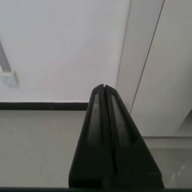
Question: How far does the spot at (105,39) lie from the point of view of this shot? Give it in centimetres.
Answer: Approx. 73.7 cm

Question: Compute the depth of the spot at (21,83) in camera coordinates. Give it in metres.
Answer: Approx. 0.895 m

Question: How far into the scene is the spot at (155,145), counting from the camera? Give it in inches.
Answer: Approx. 36.2 in

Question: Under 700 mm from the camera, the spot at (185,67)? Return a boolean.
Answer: True

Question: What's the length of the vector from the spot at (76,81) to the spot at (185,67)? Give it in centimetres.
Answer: Approx. 52.3 cm

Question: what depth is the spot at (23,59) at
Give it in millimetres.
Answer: Approx. 792 mm

